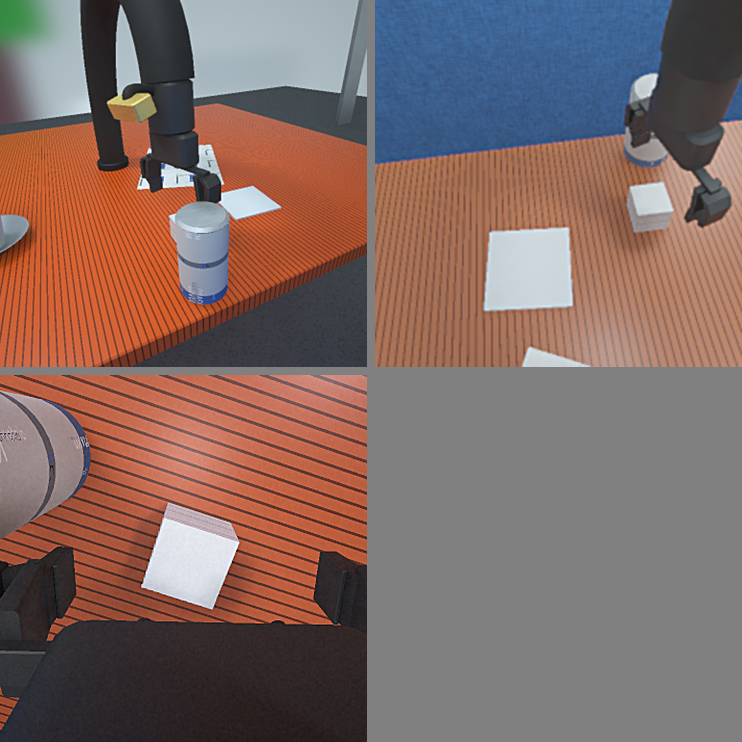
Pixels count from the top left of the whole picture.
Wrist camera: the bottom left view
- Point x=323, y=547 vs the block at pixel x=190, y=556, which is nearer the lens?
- the block at pixel x=190, y=556
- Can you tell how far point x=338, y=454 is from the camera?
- 0.218 metres
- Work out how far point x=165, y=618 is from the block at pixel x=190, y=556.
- 0.080 metres
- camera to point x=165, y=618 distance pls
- 0.260 metres
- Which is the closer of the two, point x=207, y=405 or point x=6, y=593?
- point x=6, y=593
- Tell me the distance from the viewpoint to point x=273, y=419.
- 0.211 metres
